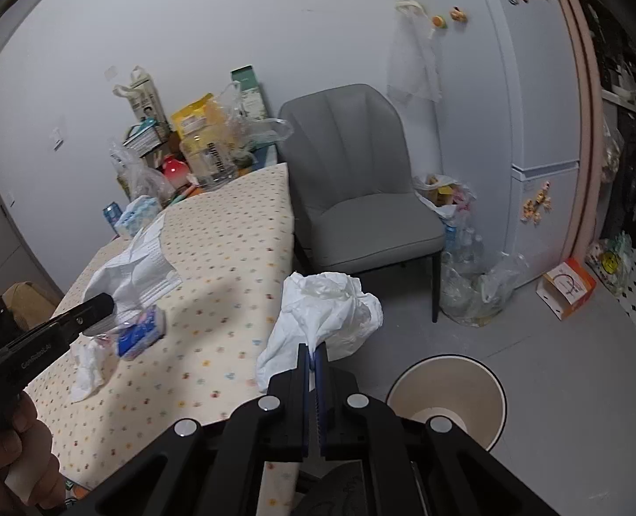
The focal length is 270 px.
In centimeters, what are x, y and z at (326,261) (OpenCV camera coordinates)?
(2.6, 1.0, 80.7)

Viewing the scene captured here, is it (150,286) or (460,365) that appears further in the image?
(460,365)

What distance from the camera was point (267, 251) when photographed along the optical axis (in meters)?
0.36

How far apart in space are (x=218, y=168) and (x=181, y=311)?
49.0 cm

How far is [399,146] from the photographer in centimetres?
92.2

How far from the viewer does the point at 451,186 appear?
1099 millimetres

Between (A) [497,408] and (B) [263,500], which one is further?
(A) [497,408]

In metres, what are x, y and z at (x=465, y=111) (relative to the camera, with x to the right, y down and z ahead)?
(0.567, -0.576, 0.813)

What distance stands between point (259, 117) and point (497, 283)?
1078 millimetres

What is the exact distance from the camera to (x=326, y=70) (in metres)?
0.93

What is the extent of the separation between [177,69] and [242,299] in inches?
44.37

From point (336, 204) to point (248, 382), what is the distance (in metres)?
0.94

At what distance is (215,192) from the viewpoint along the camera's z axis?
676 millimetres

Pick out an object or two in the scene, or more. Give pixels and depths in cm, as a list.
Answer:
- grey chair (357, 190): 107.9 cm
- crumpled tissue (324, 315): 12.7 cm
- round bin (447, 403): 57.0 cm

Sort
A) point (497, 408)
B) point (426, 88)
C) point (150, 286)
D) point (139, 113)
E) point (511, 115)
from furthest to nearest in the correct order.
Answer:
1. point (426, 88)
2. point (139, 113)
3. point (511, 115)
4. point (497, 408)
5. point (150, 286)

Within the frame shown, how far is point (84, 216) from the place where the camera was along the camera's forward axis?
108.7 centimetres

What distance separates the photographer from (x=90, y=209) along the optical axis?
3.543 ft

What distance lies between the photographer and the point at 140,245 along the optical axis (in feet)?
0.61
